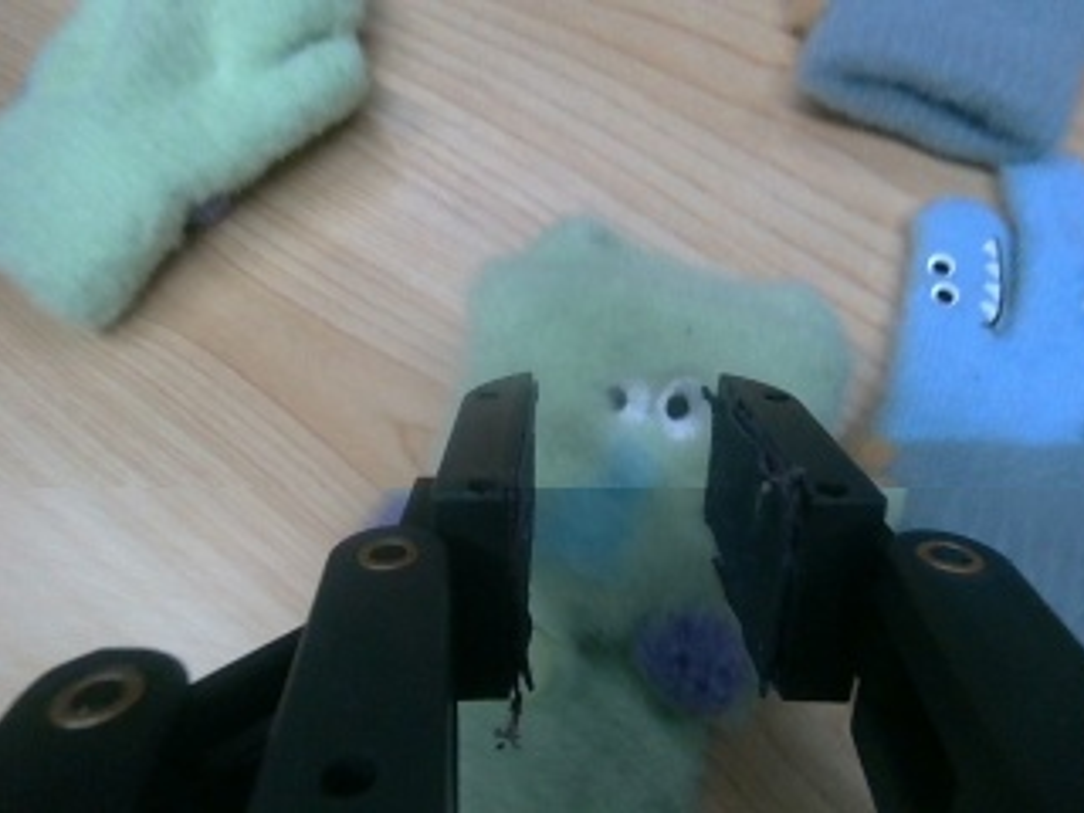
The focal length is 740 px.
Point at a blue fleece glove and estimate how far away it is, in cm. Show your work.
Location: (953, 72)
Endpoints: (801, 81), (1078, 81)
Size in pixels = 1078 - 801 = 277 px
Real size: about 5.8 cm
Depth = focal length * real size / size in pixels = 740 * 5.8 / 277 = 15.5 cm
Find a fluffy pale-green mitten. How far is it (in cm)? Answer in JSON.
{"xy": [181, 89], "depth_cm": 16.5}
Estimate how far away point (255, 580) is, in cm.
14.1
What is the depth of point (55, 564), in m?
0.144
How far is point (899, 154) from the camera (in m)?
0.171
